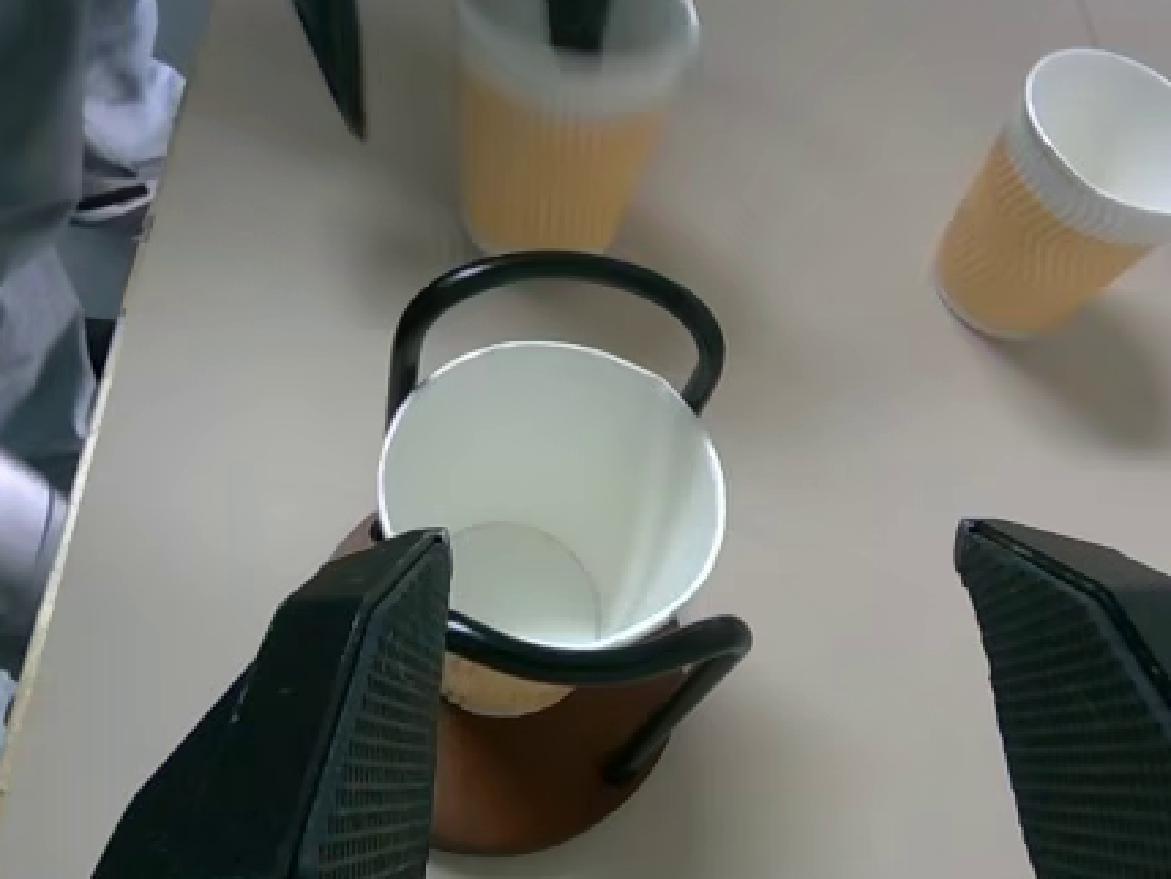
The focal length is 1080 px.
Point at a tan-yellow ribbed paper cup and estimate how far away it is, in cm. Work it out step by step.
Position in the image: (1109, 159)
Endpoints: (1009, 123), (1124, 272)
Size in pixels = √((1124 − 1009)² + (272 − 123)²) = 188 px
Actual size ≈ 6.3 cm
Distance from the camera = focal length × actual size ÷ size in pixels = 1080 × 6.3 ÷ 188 = 36.2 cm
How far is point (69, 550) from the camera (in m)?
0.280
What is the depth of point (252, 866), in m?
0.060
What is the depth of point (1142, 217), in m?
0.329
